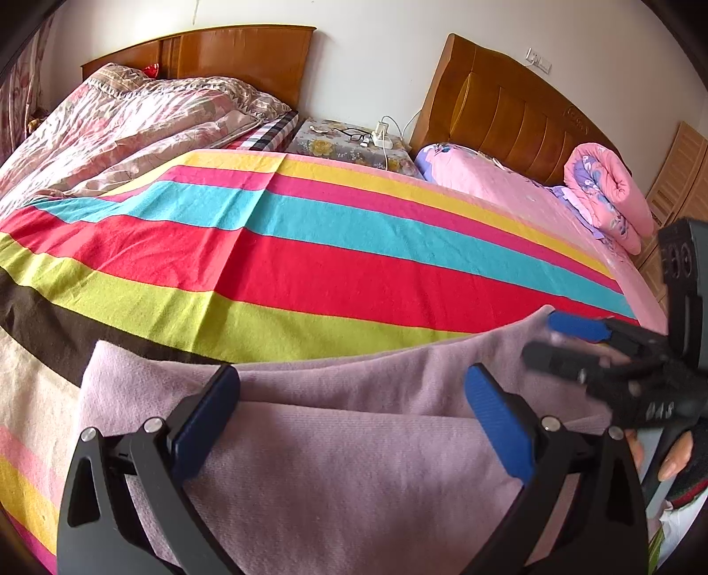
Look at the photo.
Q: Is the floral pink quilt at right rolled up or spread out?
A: The floral pink quilt at right is rolled up.
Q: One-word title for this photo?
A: Bedroom
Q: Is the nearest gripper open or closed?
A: The nearest gripper is open, with its fingers apart.
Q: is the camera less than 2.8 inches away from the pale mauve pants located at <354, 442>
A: No.
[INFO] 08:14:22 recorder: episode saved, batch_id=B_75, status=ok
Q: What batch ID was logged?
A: The logged batch ID is B_75.
